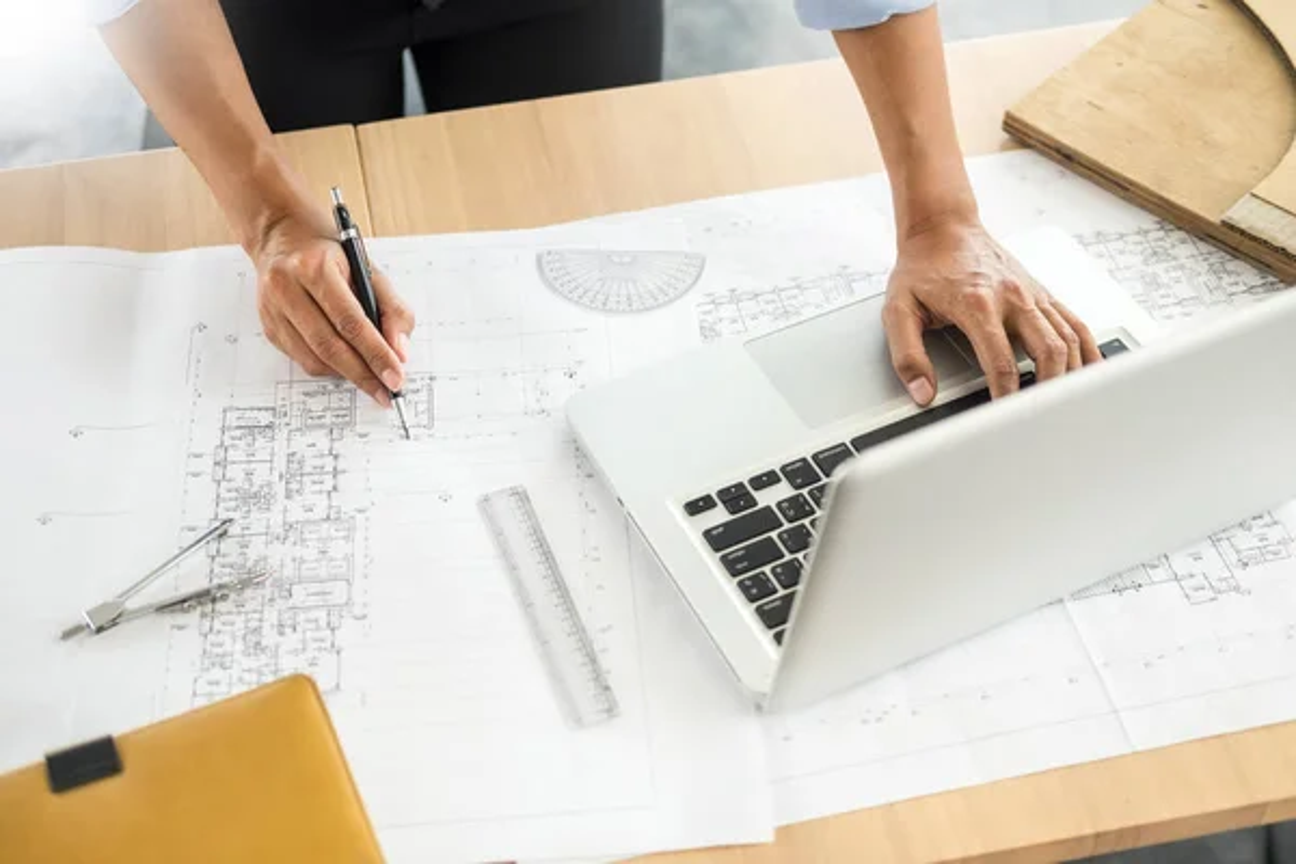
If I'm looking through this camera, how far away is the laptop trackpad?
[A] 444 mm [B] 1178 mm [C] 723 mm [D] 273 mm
[B]
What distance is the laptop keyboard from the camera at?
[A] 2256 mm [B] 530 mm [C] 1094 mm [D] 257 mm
[C]
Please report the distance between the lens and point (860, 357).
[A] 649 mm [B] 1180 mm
[B]
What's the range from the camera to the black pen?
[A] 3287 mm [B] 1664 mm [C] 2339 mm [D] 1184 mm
[D]
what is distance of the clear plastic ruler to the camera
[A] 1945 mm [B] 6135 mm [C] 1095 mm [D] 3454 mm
[C]
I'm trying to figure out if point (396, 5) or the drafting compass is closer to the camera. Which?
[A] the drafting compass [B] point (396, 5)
[A]
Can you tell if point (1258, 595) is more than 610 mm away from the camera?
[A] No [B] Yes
[B]
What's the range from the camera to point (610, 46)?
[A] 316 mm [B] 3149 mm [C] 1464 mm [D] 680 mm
[C]
